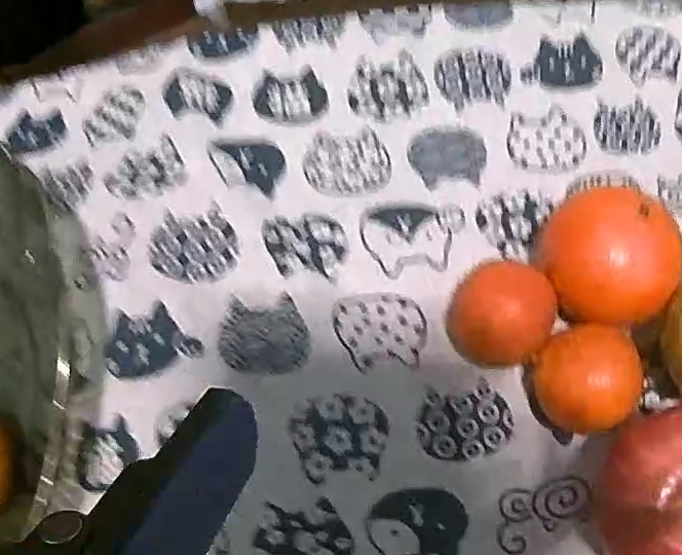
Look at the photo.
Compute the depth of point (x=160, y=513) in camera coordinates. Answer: About 8.5 centimeters.
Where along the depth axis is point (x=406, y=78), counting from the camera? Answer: About 32.0 centimeters.
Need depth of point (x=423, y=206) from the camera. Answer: About 30.0 centimeters.
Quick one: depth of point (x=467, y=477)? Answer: About 24.9 centimeters.
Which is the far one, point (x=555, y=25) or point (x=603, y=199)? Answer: Point (x=555, y=25).
